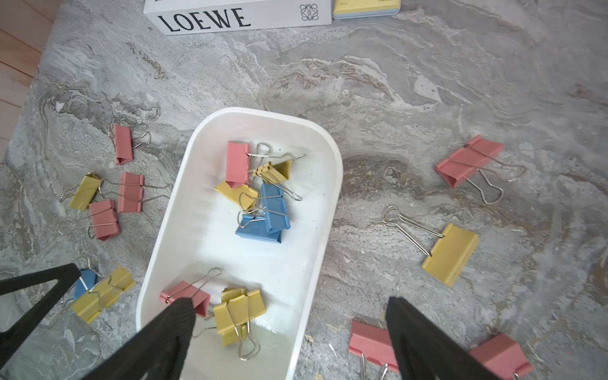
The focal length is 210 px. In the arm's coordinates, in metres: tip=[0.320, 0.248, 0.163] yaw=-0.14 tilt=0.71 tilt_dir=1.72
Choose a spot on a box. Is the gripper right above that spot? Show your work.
Box: at (178, 16)
Going straight down, the gripper lands at: (317, 275)
Offset right in the picture ≈ -0.198 m
Offset up in the picture ≈ 0.321 m
Picture right, in the arm's axes = (cos(yaw), sin(yaw)) = (cos(-0.14), sin(-0.14)) = (0.990, -0.140)
Picture up, in the arm's axes = (-sin(yaw), cos(yaw)) = (0.140, 0.990)
Move = offset right * picture right + offset up * picture up = -0.198 * (0.990, -0.140) + 0.321 * (0.140, 0.990) = (-0.151, 0.346) m
Goal = tip + move = (0.320, 0.248) + (-0.151, 0.346) = (0.169, 0.594) m
Distance to move = sqrt((-0.151)^2 + 0.346^2) = 0.378 m
Lined up (within 0.02 m)? 0.378 >= 0.02, so no
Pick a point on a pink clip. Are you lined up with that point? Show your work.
Pink clip: at (237, 159)
Going straight down, the gripper lands at: (317, 275)
Offset right in the picture ≈ -0.097 m
Offset up in the picture ≈ 0.114 m
Picture right, in the arm's axes = (cos(yaw), sin(yaw)) = (cos(-0.14), sin(-0.14)) = (0.990, -0.140)
Picture up, in the arm's axes = (-sin(yaw), cos(yaw)) = (0.140, 0.990)
Move = offset right * picture right + offset up * picture up = -0.097 * (0.990, -0.140) + 0.114 * (0.140, 0.990) = (-0.080, 0.126) m
Goal = tip + move = (0.320, 0.248) + (-0.080, 0.126) = (0.240, 0.374) m
Distance to move = sqrt((-0.080)^2 + 0.126^2) = 0.149 m
Lined up (within 0.02 m)? 0.149 >= 0.02, so no
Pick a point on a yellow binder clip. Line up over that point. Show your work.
Yellow binder clip: at (448, 256)
Going straight down, the gripper lands at: (317, 275)
Offset right in the picture ≈ 0.119 m
Offset up in the picture ≈ 0.013 m
Picture right, in the arm's axes = (cos(yaw), sin(yaw)) = (cos(-0.14), sin(-0.14)) = (0.990, -0.140)
Picture up, in the arm's axes = (-sin(yaw), cos(yaw)) = (0.140, 0.990)
Move = offset right * picture right + offset up * picture up = 0.119 * (0.990, -0.140) + 0.013 * (0.140, 0.990) = (0.120, -0.004) m
Goal = tip + move = (0.320, 0.248) + (0.120, -0.004) = (0.440, 0.244) m
Distance to move = sqrt(0.120^2 + (-0.004)^2) = 0.120 m
Lined up to begin with (within 0.02 m)? 0.120 >= 0.02, so no
